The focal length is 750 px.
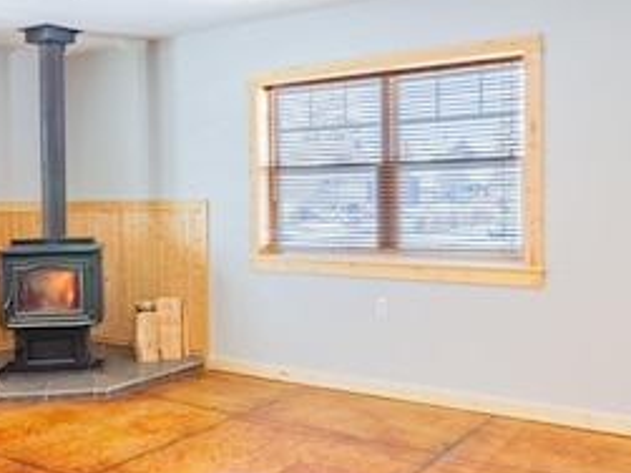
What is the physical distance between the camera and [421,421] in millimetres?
4279

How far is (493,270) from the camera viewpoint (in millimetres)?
4389

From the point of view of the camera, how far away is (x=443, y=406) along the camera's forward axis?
4.57 meters

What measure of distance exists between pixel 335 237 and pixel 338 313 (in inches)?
20.0

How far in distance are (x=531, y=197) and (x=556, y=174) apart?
0.17 metres

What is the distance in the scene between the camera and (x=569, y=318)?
4220 mm

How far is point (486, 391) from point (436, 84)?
184 cm

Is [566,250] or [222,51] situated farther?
[222,51]

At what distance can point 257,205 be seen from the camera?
525 cm

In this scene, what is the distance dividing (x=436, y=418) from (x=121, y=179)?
3168 millimetres

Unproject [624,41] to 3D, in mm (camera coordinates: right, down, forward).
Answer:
(1556, -1000, 4029)

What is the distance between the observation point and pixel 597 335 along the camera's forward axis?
4156 mm

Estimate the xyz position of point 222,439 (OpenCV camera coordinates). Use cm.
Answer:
(-50, 106, 387)

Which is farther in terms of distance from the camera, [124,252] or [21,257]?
[124,252]

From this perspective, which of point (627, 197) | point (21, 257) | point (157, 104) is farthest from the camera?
point (157, 104)

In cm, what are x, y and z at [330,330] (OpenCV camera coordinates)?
(8, 62, 499)

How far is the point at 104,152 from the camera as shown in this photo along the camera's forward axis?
6.05m

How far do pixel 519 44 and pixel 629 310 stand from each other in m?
1.54

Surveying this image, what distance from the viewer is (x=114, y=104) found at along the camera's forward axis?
235 inches

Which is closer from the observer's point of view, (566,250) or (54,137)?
(566,250)

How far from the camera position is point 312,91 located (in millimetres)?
5087

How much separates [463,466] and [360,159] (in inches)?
83.0

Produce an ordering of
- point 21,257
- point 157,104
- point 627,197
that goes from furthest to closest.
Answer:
point 157,104 → point 21,257 → point 627,197
